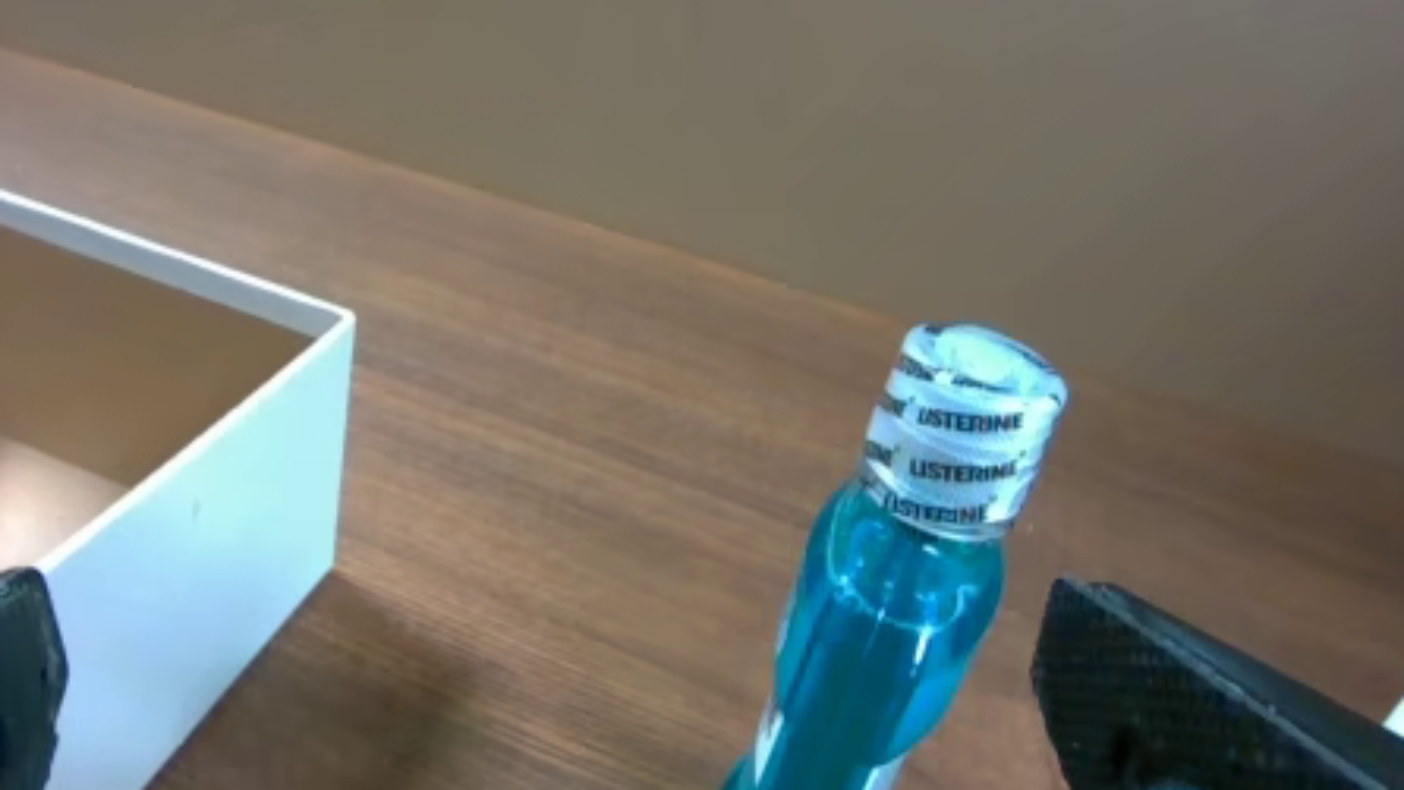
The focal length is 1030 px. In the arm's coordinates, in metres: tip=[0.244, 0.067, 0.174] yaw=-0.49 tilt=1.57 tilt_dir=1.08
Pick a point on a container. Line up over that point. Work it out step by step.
Container: at (209, 536)
Where the gripper would land: below the picture
Gap right in the picture ≈ -0.074 m
Gap up in the picture ≈ 0.130 m
Picture right, in the arm's axes = (cos(yaw), sin(yaw)) = (cos(-0.49), sin(-0.49)) = (0.882, -0.471)
Picture up, in the arm's axes = (-sin(yaw), cos(yaw)) = (0.471, 0.882)
Move = gap right × picture right + gap up × picture up = -0.074 × (0.882, -0.471) + 0.130 × (0.471, 0.882) = (-0.004, 0.150) m
Goal = tip + move = (0.244, 0.067) + (-0.004, 0.150) = (0.240, 0.217) m
Distance to move = √((-0.004)² + 0.150²) = 0.150 m
Lined up to begin with (within 0.02 m)? 0.150 ≥ 0.02, so no
